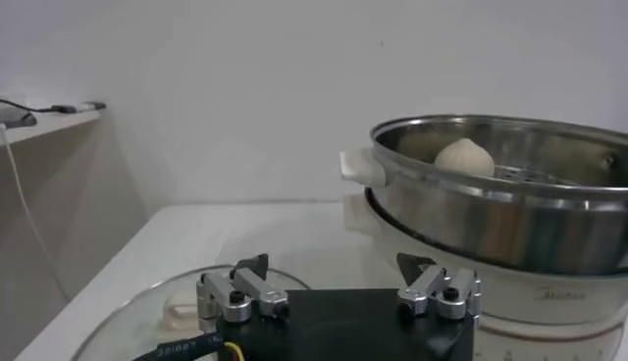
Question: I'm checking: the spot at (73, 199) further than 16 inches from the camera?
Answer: yep

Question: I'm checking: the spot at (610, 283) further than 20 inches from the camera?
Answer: nope

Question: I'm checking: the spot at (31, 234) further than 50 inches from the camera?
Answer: nope

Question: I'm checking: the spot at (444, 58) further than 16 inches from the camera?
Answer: yep

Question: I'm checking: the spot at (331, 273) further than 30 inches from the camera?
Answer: nope

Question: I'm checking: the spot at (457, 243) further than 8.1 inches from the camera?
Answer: yep

